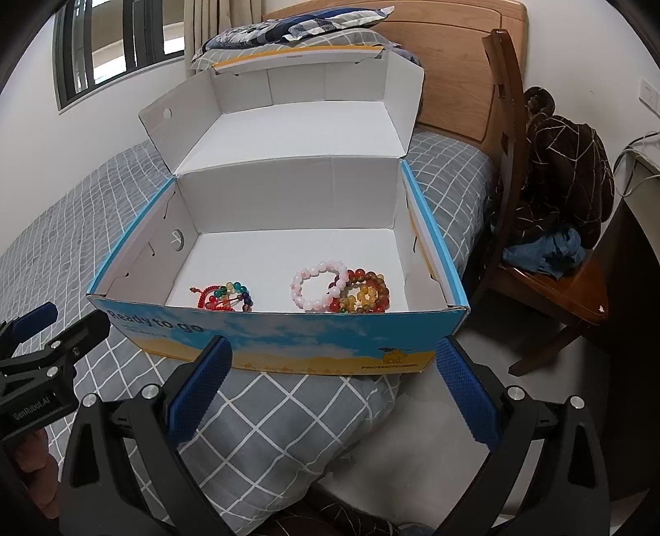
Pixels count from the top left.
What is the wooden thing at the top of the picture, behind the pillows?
A headboard
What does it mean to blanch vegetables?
Boil briefly, then cool in ice water
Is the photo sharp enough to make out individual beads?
Yes, the image is fairly clear and individual beads can be seen.
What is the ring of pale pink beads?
A beaded bracelet
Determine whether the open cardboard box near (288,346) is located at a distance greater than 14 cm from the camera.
yes
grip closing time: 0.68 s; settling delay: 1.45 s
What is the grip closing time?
0.68 s
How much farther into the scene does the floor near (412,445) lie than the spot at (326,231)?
22.2 cm more distance.
